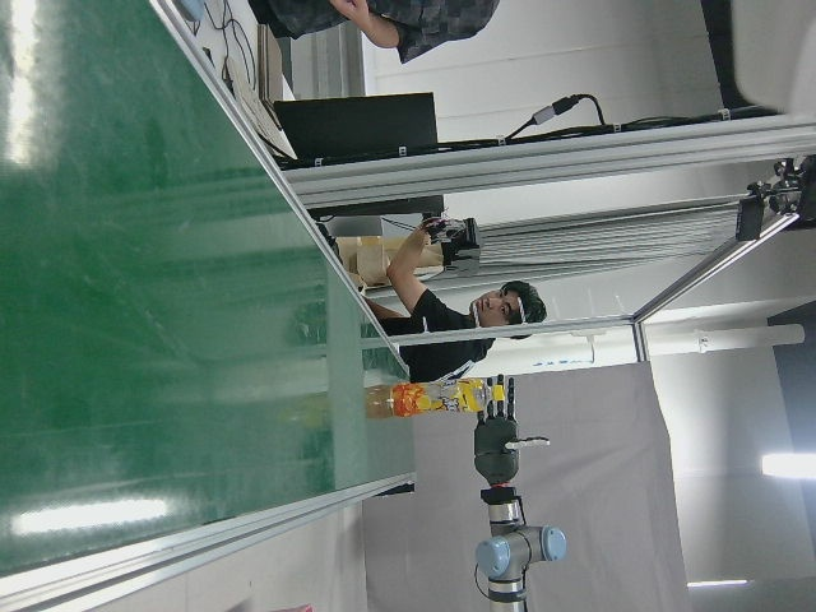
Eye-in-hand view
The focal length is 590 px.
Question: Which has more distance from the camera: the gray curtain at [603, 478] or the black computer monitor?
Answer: gray curtain

